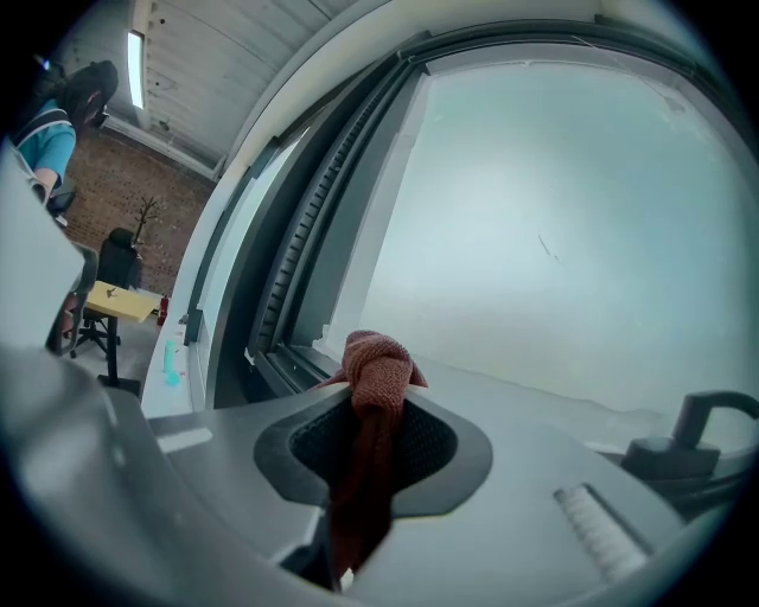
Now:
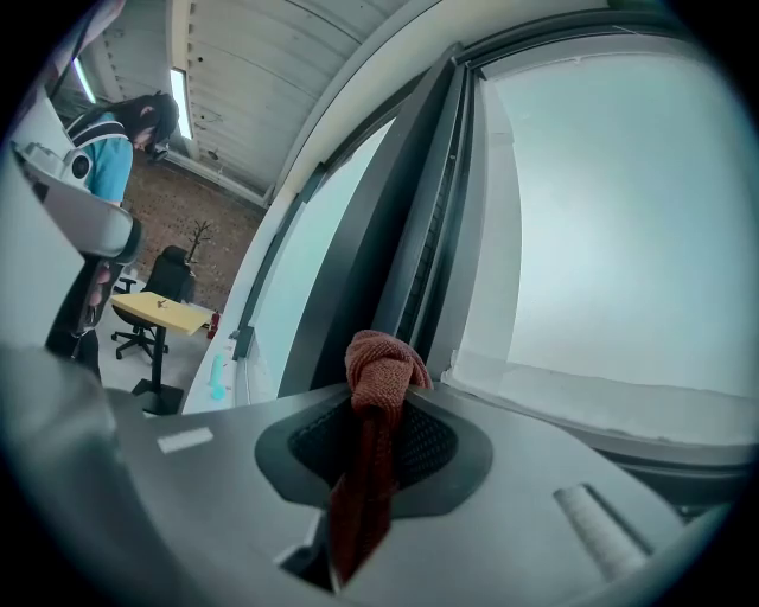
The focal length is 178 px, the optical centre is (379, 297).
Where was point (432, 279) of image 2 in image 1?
[300, 269]
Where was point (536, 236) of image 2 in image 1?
[398, 233]
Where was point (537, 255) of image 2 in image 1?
[394, 249]
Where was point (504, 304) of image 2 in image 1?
[363, 287]
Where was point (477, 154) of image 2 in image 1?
[371, 158]
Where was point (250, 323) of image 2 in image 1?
[199, 306]
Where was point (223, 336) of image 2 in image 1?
[173, 321]
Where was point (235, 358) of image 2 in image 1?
[186, 343]
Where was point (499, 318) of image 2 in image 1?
[358, 298]
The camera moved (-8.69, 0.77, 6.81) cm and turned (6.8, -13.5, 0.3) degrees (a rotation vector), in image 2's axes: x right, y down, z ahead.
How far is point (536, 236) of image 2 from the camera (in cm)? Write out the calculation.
Same point in image 1: (398, 233)
Lens distortion: too large to triangulate
Estimated depth ≈ 14.2 cm
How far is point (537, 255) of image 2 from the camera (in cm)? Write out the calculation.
Same point in image 1: (394, 249)
Lens distortion: too large to triangulate
Estimated depth ≈ 13.8 cm
